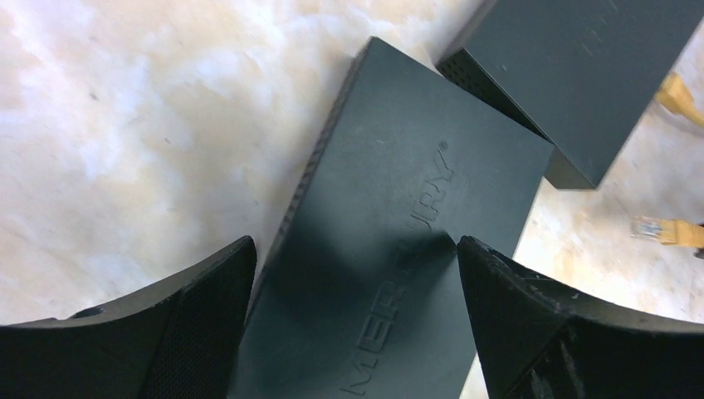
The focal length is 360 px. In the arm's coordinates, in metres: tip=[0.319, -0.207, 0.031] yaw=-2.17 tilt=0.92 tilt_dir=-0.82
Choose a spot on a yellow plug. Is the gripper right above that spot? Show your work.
Yellow plug: pixel (673, 96)
Going straight down, the gripper lands at: (357, 246)
Offset right in the image: about 0.186 m
Offset up in the image: about 0.079 m
Image right, in the arm's axes = (cos(yaw), sin(yaw)) = (cos(-2.17), sin(-2.17)) = (-0.564, -0.826)
Image up, in the arm's axes = (-sin(yaw), cos(yaw)) = (0.826, -0.564)
Move = offset right * image right + offset up * image up = 0.186 * (-0.564, -0.826) + 0.079 * (0.826, -0.564) = (-0.040, -0.198) m
Target = tip + move = (0.319, -0.207) + (-0.040, -0.198) = (0.279, -0.405) m
Length of the move = sqrt((-0.040)^2 + (-0.198)^2) = 0.202 m
Lined up (within 0.02 m)? 0.202 >= 0.02, so no
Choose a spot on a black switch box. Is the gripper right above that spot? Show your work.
Black switch box: pixel (565, 61)
Going straight down, the gripper lands at: (357, 246)
Offset right in the image: about 0.099 m
Offset up in the image: about 0.084 m
Image right, in the arm's axes = (cos(yaw), sin(yaw)) = (cos(-2.17), sin(-2.17)) = (-0.564, -0.826)
Image up, in the arm's axes = (-sin(yaw), cos(yaw)) = (0.826, -0.564)
Move = offset right * image right + offset up * image up = 0.099 * (-0.564, -0.826) + 0.084 * (0.826, -0.564) = (0.014, -0.129) m
Target = tip + move = (0.319, -0.207) + (0.014, -0.129) = (0.333, -0.336) m
Length of the move = sqrt(0.014^2 + (-0.129)^2) = 0.130 m
Lined up (within 0.02 m)? 0.130 >= 0.02, so no
